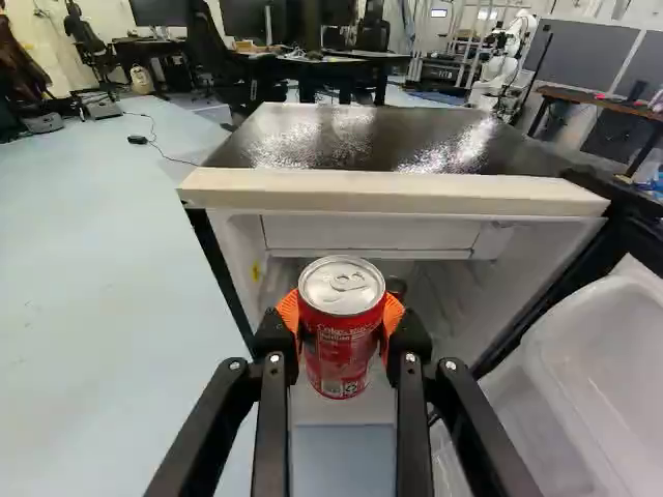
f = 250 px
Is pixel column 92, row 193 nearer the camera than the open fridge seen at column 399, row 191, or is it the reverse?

The open fridge seen at column 399, row 191.

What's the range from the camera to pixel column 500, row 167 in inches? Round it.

About 12 in.

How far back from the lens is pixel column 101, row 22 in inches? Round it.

About 141 in.

